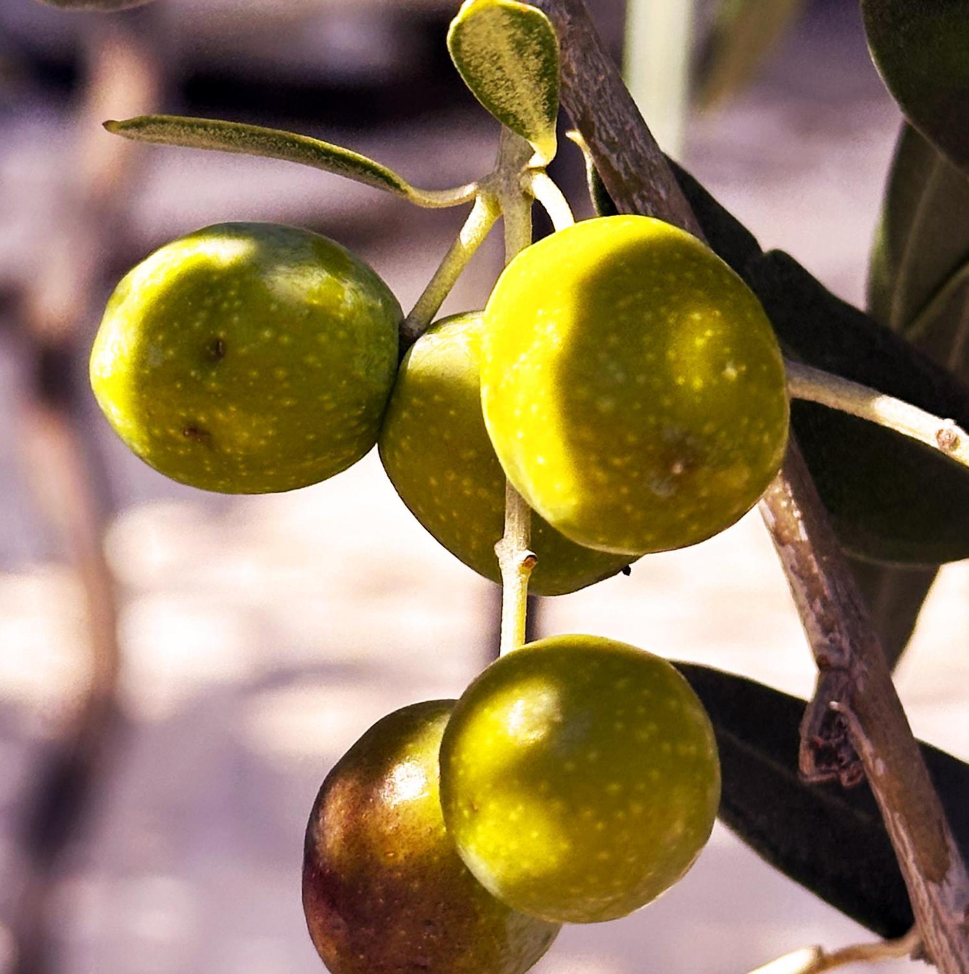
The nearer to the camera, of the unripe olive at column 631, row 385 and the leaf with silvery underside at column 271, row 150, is the unripe olive.
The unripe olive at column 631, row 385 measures 1.9 cm across.
